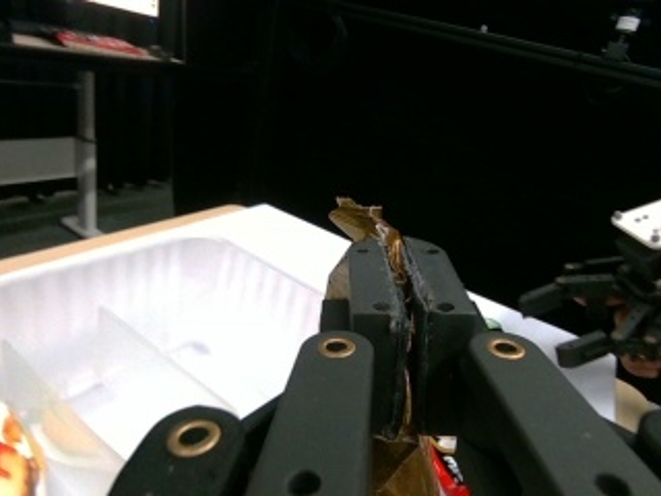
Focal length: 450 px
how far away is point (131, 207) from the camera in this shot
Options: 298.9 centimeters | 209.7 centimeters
209.7 centimeters

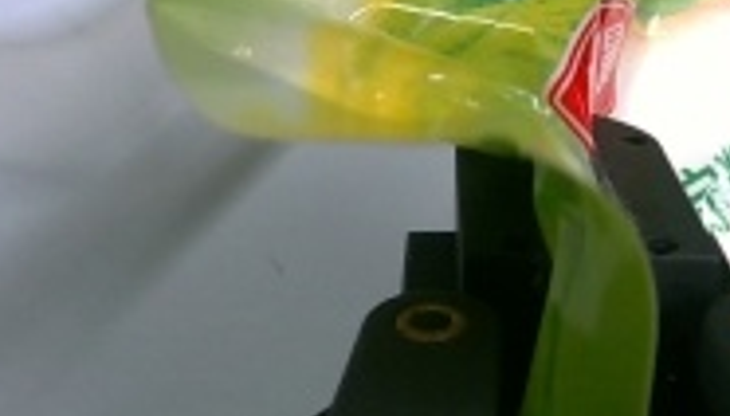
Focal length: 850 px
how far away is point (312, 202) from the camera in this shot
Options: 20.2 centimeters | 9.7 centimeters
20.2 centimeters

